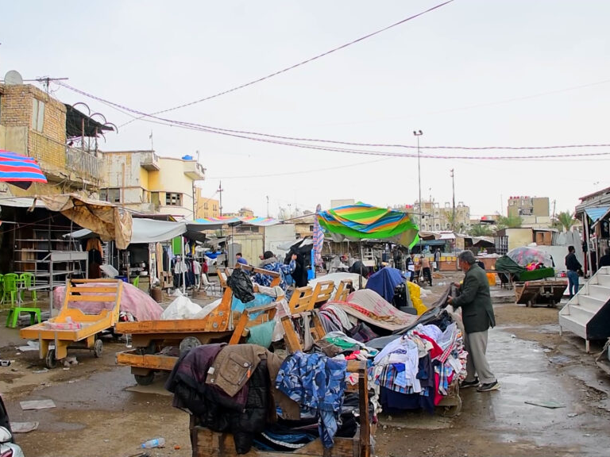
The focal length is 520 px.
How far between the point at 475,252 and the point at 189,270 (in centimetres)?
2796

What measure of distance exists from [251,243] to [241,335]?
35378mm

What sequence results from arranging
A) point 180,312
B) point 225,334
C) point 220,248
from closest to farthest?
point 225,334 < point 180,312 < point 220,248

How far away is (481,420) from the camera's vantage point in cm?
586

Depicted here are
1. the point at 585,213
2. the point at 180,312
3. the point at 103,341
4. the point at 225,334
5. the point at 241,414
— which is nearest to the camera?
the point at 241,414

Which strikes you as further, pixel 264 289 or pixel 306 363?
pixel 264 289

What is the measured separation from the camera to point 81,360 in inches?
346

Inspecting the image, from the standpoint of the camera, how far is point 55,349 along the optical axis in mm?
8146

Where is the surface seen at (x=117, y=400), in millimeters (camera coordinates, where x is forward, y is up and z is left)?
(6675, -2196, 2389)

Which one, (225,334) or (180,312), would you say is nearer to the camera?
(225,334)

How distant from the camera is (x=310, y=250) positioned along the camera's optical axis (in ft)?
46.2

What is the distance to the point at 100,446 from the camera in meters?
5.01

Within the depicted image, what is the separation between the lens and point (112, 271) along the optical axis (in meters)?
14.2

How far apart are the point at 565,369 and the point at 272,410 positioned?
6.20m

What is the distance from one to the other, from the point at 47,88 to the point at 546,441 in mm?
22791

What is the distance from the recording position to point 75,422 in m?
5.75

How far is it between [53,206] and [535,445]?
972 centimetres

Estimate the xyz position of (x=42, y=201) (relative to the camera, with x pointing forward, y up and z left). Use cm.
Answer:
(1081, 57, 542)

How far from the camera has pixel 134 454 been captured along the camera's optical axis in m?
4.80

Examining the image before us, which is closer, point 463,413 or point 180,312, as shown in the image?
point 463,413

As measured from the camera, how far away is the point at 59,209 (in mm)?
10859

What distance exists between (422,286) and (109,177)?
2478 cm

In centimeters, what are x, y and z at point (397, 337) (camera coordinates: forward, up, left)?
(673, -141, -119)
